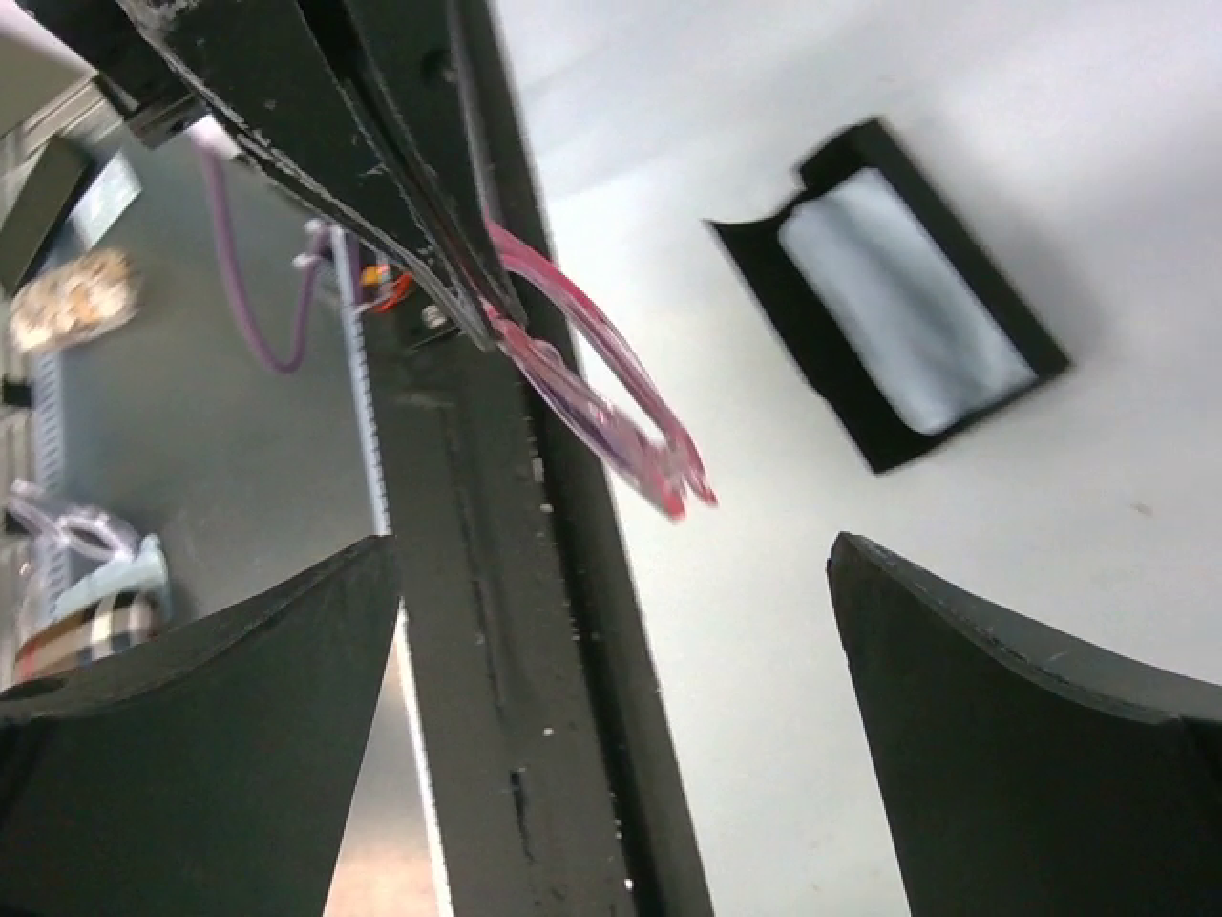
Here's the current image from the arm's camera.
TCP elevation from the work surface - 0.257 metres
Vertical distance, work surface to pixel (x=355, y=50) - 0.294 metres
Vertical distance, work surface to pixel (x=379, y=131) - 0.279 metres
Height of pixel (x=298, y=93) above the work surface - 0.300 metres
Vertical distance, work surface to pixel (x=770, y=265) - 0.020 metres
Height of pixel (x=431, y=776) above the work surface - 0.000 metres
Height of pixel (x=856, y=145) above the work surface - 0.026 metres
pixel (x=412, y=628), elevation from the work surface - 0.000 metres
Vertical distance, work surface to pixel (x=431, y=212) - 0.256 metres
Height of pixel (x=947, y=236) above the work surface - 0.027 metres
